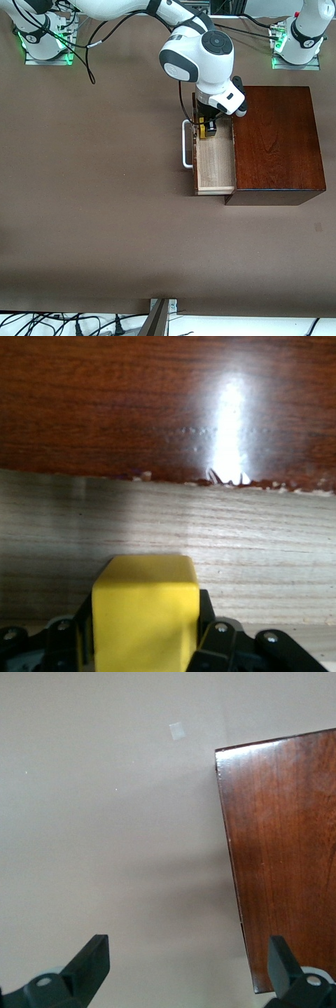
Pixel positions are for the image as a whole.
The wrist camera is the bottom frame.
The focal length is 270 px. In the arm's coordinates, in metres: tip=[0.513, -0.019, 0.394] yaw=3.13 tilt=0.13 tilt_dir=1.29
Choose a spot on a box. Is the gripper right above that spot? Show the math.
Box: pixel (329, 848)
Going straight down, the gripper lands at: (207, 832)
Offset right in the image ≈ 0.162 m
Offset up in the image ≈ 0.014 m, after correcting for the viewing angle (in raw pixels, the point is below the landing spot)
Image right, in the arm's axes = (cos(yaw), sin(yaw)) = (cos(3.13), sin(3.13)) = (-1.000, 0.012)
Image up, in the arm's axes = (-sin(yaw), cos(yaw)) = (-0.012, -1.000)
Move = offset right × image right + offset up × image up = 0.162 × (-1.000, 0.012) + 0.014 × (-0.012, -1.000) = (-0.162, -0.012) m
New position = tip + move = (0.513, -0.019) + (-0.162, -0.012) = (0.351, -0.031) m
Length of the move = √((-0.162)² + (-0.012)²) = 0.162 m
Lined up (within 0.02 m)? 0.162 ≥ 0.02, so no
